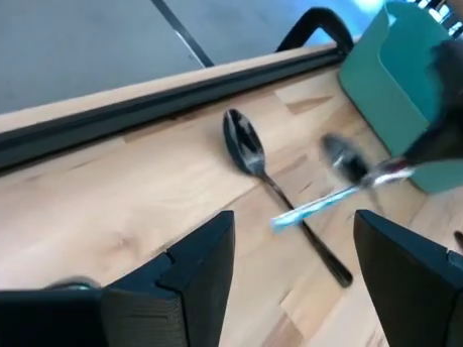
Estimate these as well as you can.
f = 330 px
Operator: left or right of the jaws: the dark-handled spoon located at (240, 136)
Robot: Left
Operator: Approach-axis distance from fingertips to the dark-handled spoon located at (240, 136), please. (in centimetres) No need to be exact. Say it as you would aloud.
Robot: Twenty centimetres
